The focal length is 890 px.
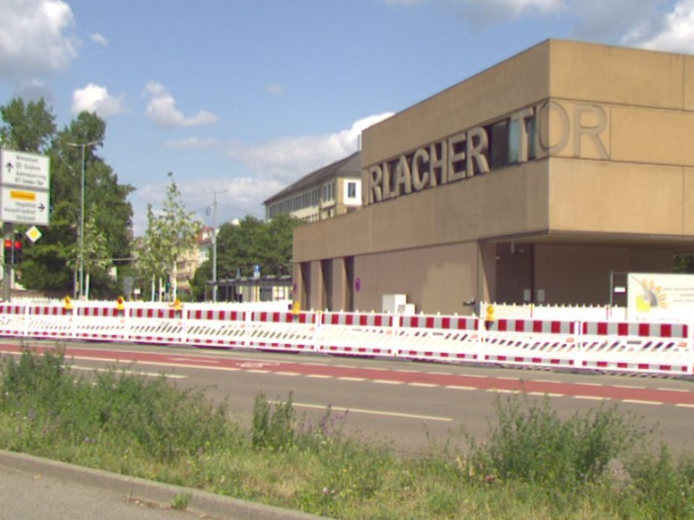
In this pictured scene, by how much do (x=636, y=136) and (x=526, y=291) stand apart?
5.34 m

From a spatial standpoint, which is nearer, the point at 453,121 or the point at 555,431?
the point at 555,431

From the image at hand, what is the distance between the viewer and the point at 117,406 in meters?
8.66

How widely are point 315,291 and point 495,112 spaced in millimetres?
16462

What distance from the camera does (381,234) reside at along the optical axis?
106 ft

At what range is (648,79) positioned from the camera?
2338 cm

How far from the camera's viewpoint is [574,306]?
86.5ft

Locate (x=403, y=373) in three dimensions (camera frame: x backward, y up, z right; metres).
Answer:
(-16.77, -2.07, 1.07)

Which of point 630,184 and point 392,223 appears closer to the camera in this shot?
point 630,184

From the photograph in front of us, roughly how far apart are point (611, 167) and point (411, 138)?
8.52 meters

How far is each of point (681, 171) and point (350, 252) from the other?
14.6m

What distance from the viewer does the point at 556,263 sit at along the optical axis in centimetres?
2629

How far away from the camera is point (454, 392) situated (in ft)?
45.1

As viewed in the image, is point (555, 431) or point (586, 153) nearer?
point (555, 431)

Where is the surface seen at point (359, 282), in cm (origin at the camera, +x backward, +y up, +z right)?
(-3419, -85, 49)

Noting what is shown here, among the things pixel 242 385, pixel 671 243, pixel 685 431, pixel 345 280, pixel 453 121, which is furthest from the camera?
pixel 345 280

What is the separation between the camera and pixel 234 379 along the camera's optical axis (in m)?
15.4

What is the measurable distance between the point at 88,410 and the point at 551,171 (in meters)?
15.6

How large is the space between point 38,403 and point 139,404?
1172 mm

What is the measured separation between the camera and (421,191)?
29318mm

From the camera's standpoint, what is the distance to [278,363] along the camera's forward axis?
18616 millimetres

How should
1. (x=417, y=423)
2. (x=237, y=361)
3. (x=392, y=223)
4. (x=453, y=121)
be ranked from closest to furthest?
(x=417, y=423) < (x=237, y=361) < (x=453, y=121) < (x=392, y=223)

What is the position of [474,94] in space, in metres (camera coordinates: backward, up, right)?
(-25.82, 4.61, 3.64)
